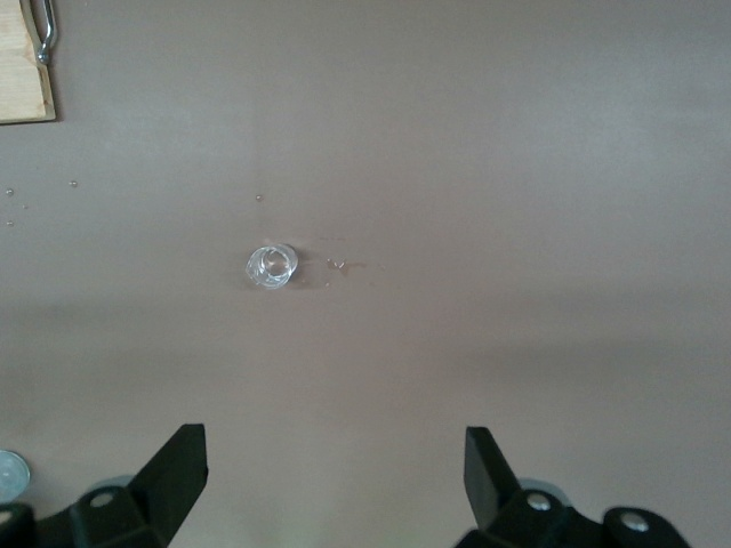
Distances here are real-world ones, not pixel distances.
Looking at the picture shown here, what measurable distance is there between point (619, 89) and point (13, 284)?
0.787m

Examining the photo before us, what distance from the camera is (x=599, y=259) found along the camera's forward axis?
54.7 cm

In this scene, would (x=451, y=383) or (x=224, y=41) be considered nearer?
(x=224, y=41)

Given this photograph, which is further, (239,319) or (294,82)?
(239,319)

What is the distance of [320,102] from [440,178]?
16.8cm

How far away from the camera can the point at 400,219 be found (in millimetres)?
542

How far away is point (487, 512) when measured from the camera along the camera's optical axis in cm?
12.3

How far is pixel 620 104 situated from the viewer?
1.679ft

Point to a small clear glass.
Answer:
(271,266)

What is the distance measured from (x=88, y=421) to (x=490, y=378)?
0.549 metres

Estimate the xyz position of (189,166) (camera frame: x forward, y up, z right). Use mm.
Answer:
(534, 133, -217)

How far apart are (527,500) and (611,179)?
0.522m

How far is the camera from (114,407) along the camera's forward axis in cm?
59.6

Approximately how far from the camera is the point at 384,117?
0.519 meters

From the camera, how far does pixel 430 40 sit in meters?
0.502

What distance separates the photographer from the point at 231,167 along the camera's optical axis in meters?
0.533

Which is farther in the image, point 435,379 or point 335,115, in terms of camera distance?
point 435,379

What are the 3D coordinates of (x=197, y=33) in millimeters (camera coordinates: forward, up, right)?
(505, 280, -197)
